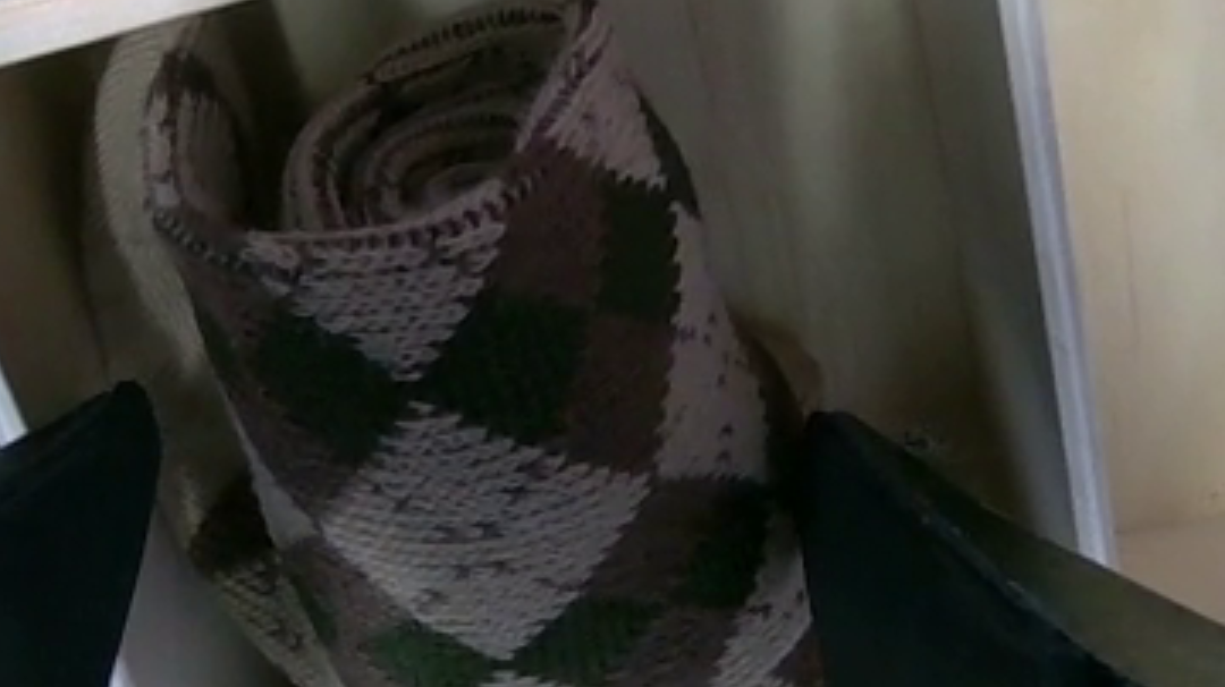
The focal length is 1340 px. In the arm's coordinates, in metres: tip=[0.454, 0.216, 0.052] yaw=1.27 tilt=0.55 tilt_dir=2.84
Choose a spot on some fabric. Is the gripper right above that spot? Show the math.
Fabric: at (505, 535)
Where the gripper would land: (472, 432)
Gap right in the picture ≈ 0.005 m
Gap up in the picture ≈ 0.001 m
Picture right, in the arm's axes = (cos(yaw), sin(yaw)) = (cos(1.27), sin(1.27)) = (0.296, 0.955)
Picture up, in the arm's axes = (-sin(yaw), cos(yaw)) = (-0.955, 0.296)
Move = gap right · picture right + gap up · picture up = 0.005 · (0.296, 0.955) + 0.001 · (-0.955, 0.296) = (0.001, 0.005) m
Goal = tip + move = (0.454, 0.216) + (0.001, 0.005) = (0.455, 0.221) m
Length of the move = √(0.001² + 0.005²) = 0.005 m
Lined up (within 0.02 m)? 0.005 < 0.02, so yes
